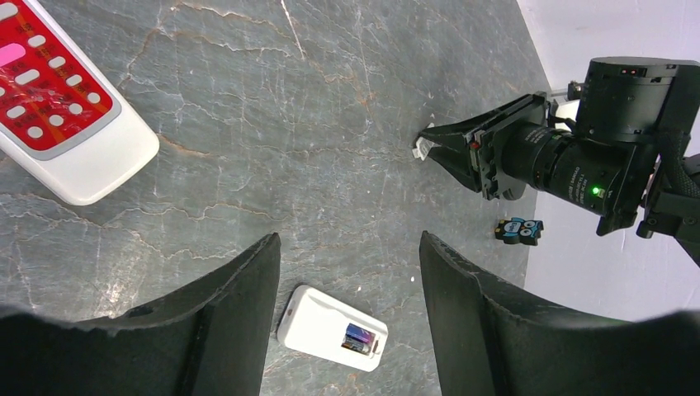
| the spot at pixel (x=551, y=142) ↔ the spot at pixel (x=584, y=27) distance (cm) | 58.8 |
| nearer item, the spot at pixel (x=536, y=209) vs the spot at pixel (x=584, y=27) | spot at pixel (x=584, y=27) |
| the spot at pixel (x=508, y=333) camera distance (cm) | 6.6 |
| the spot at pixel (x=190, y=289) depth from viewpoint (cm) | 9.2 |
| range to the spot at pixel (x=551, y=142) (cm) | 31.0 |
| the spot at pixel (x=638, y=302) ↔ the spot at pixel (x=522, y=205) distance (cm) | 28.5 |
| measured depth of the spot at pixel (x=522, y=205) (cm) | 74.5 |
